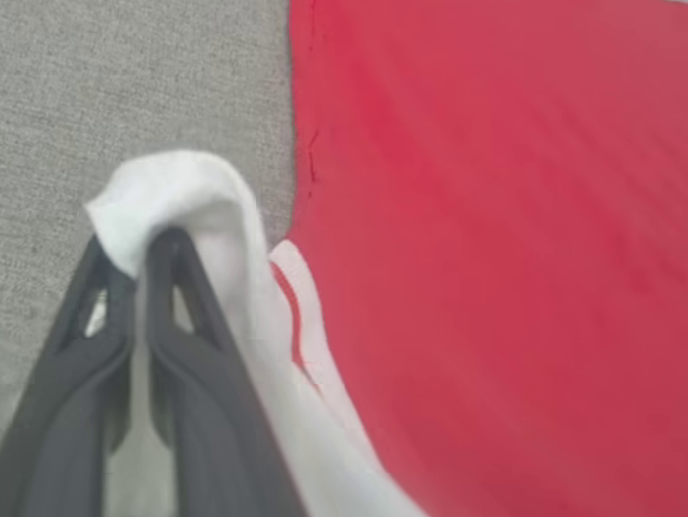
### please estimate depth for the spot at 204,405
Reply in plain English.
The depth of the spot at 204,405 is 7.2 cm.

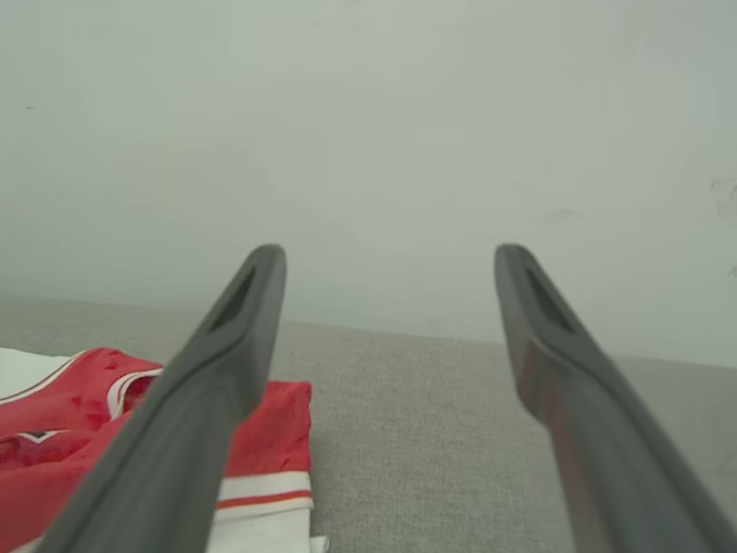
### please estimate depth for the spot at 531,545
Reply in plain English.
The depth of the spot at 531,545 is 27.5 cm.

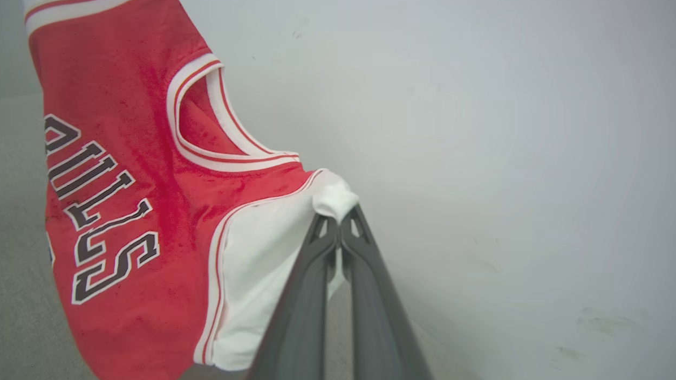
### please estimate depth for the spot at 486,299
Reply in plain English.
The depth of the spot at 486,299 is 43.3 cm.

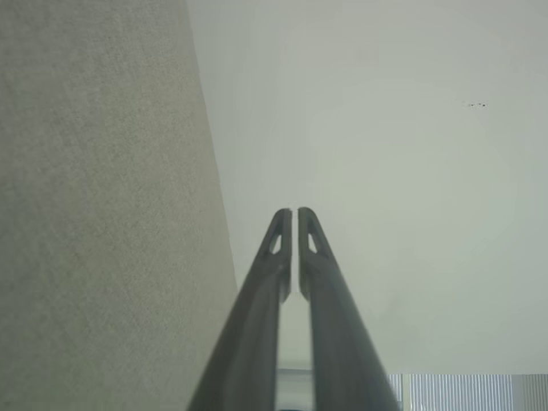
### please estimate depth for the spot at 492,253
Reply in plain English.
The depth of the spot at 492,253 is 68.5 cm.

